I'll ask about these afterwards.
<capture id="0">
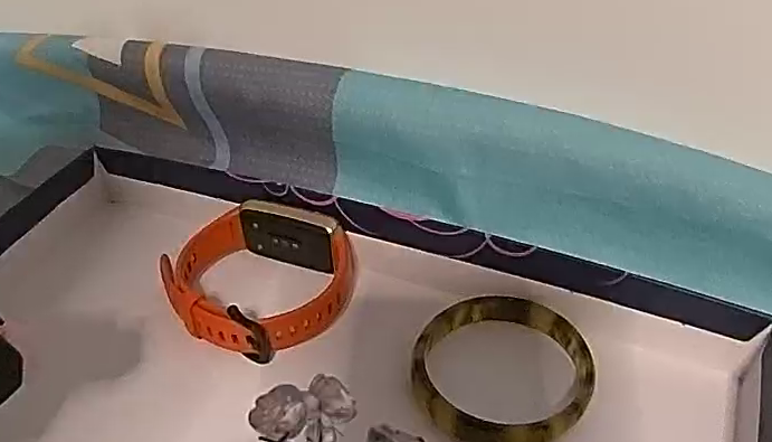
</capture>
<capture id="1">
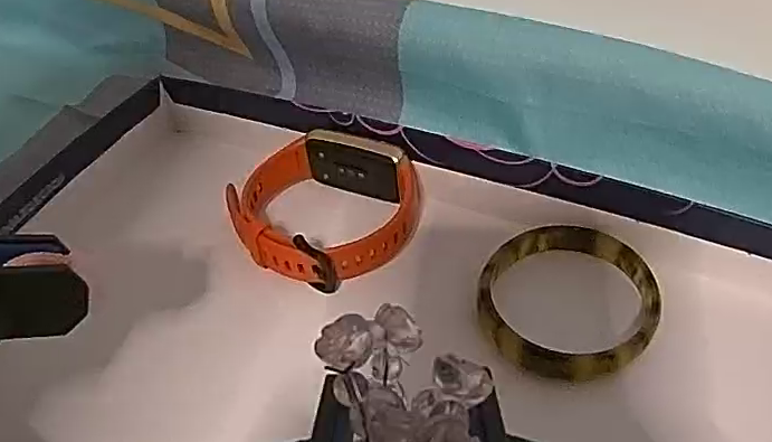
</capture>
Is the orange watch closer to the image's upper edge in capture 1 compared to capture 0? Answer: yes
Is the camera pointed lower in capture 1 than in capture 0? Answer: yes
